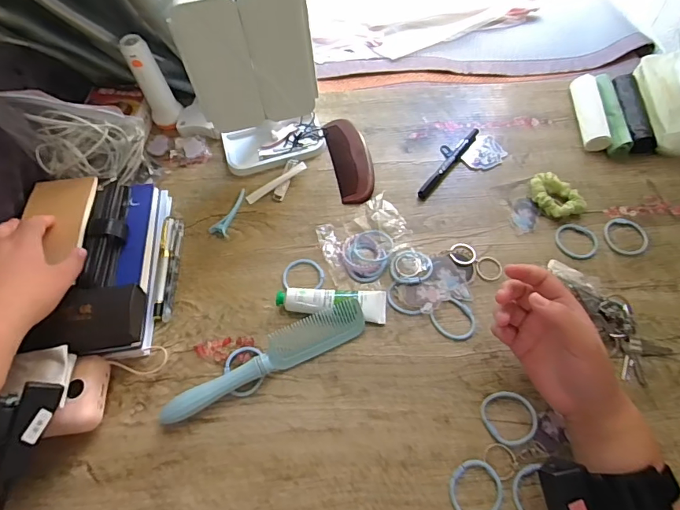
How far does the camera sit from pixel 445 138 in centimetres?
62.2

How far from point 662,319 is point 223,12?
57.4 cm

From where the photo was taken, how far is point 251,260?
0.555m

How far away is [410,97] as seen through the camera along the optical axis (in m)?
0.669

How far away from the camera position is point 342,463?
447mm

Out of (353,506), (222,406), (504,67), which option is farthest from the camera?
(504,67)

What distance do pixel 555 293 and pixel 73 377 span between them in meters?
0.468

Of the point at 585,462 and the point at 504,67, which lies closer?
the point at 585,462

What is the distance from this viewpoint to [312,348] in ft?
1.593

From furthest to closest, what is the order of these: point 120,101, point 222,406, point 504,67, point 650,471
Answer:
1. point 504,67
2. point 120,101
3. point 222,406
4. point 650,471

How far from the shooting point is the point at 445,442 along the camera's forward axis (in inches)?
17.72

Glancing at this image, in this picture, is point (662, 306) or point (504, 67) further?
point (504, 67)

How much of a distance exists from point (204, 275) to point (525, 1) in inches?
40.42

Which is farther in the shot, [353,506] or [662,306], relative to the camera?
[662,306]

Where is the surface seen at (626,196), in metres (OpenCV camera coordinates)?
(0.371, -0.078, 0.559)

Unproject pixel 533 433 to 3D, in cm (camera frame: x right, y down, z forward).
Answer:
(18.3, 16.5, 43.8)

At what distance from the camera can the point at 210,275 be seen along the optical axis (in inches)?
21.57

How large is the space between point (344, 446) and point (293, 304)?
149 millimetres

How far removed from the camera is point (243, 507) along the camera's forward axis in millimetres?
436

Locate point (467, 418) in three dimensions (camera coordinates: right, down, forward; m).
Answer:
(0.127, 0.157, 0.456)

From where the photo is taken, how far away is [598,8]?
102.9 cm

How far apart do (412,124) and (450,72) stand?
0.375m

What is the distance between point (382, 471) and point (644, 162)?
0.518m
